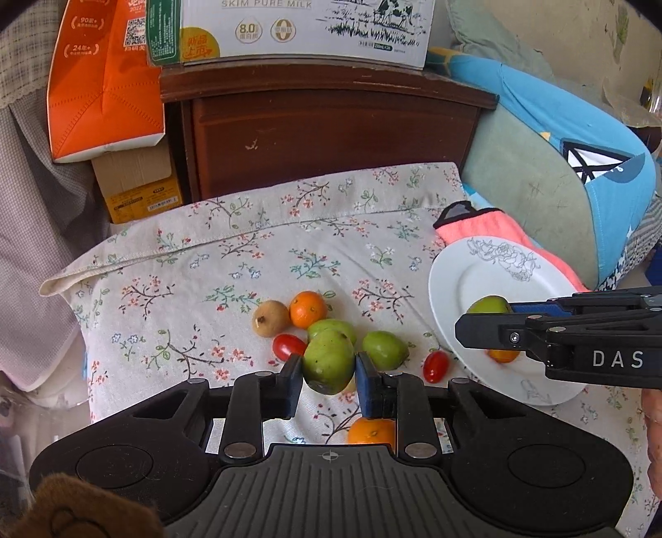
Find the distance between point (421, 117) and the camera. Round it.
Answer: ~0.38 m.
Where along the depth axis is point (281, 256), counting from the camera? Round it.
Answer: ~0.31 m.
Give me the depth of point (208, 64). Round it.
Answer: ~0.25 m.
